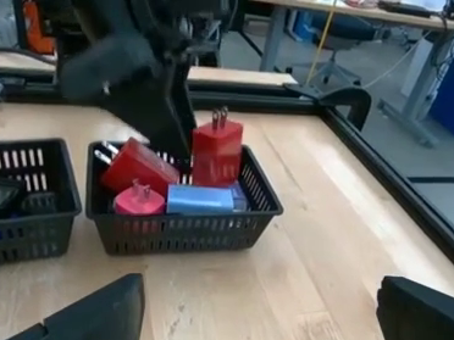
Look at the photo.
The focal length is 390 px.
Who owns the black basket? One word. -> Unknown
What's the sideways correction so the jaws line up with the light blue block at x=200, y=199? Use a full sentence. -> The lateral move that lines the hand up with the light blue block at x=200, y=199 is 0.028 m left.
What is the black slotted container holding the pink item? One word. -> Basket
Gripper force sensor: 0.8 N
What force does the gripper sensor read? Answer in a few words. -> It reads 0.8 N
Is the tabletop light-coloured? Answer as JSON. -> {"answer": true}
